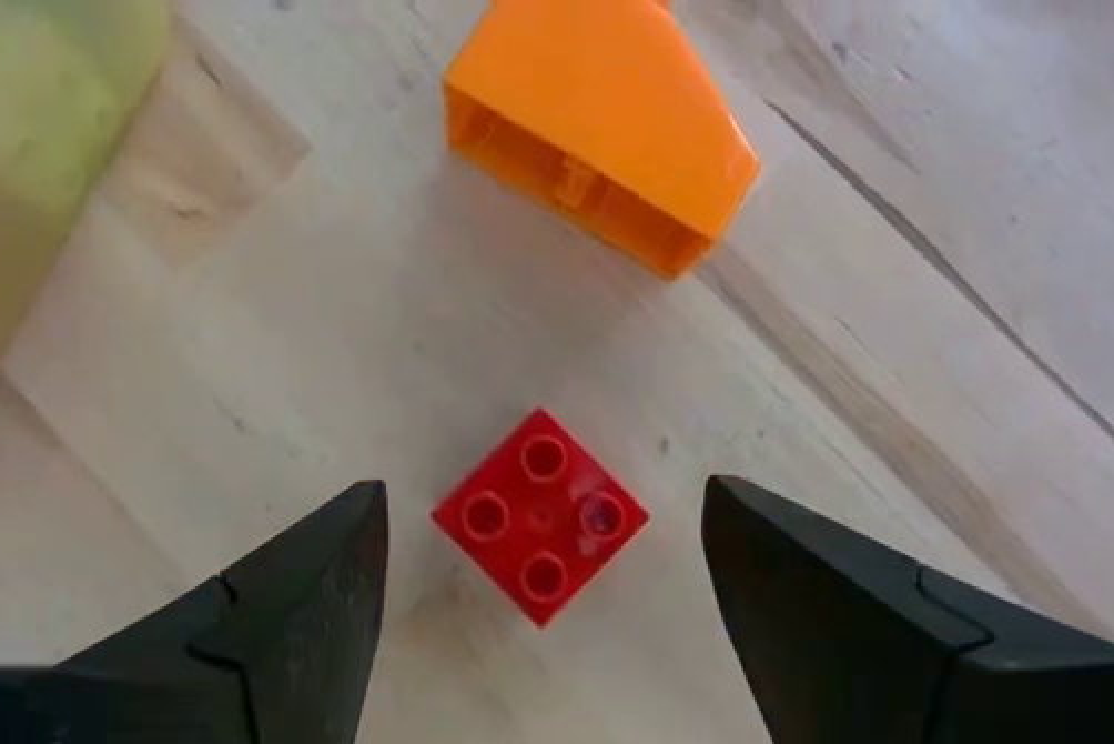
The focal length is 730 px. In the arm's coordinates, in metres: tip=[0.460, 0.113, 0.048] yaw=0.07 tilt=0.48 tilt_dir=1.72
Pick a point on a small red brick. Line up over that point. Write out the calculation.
Small red brick: pixel (542, 516)
Where the gripper would land: (555, 510)
Offset right in the picture ≈ -0.002 m
Offset up in the picture ≈ -0.001 m
Picture right, in the arm's axes = (cos(yaw), sin(yaw)) = (cos(0.07), sin(0.07)) = (0.998, 0.070)
Picture up, in the arm's axes = (-sin(yaw), cos(yaw)) = (-0.070, 0.998)
Move = offset right × picture right + offset up × picture up = -0.002 × (0.998, 0.070) + (-0.001) × (-0.070, 0.998) = (-0.002, -0.001) m
Goal = tip + move = (0.460, 0.113) + (-0.002, -0.001) = (0.458, 0.112) m
Distance to move = √((-0.002)² + (-0.001)²) = 0.002 m
Lined up before the move (within 0.02 m)? 0.002 < 0.02, so yes
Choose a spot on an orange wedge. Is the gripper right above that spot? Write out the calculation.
Orange wedge: pixel (606, 123)
Where the gripper would land: (555, 510)
Offset right in the picture ≈ 0.010 m
Offset up in the picture ≈ 0.075 m
Picture right, in the arm's axes = (cos(yaw), sin(yaw)) = (cos(0.07), sin(0.07)) = (0.998, 0.070)
Picture up, in the arm's axes = (-sin(yaw), cos(yaw)) = (-0.070, 0.998)
Move = offset right × picture right + offset up × picture up = 0.010 × (0.998, 0.070) + 0.075 × (-0.070, 0.998) = (0.005, 0.076) m
Goal = tip + move = (0.460, 0.113) + (0.005, 0.076) = (0.465, 0.189) m
Distance to move = √(0.005² + 0.076²) = 0.076 m
Lined up (within 0.02 m)? 0.076 ≥ 0.02, so no
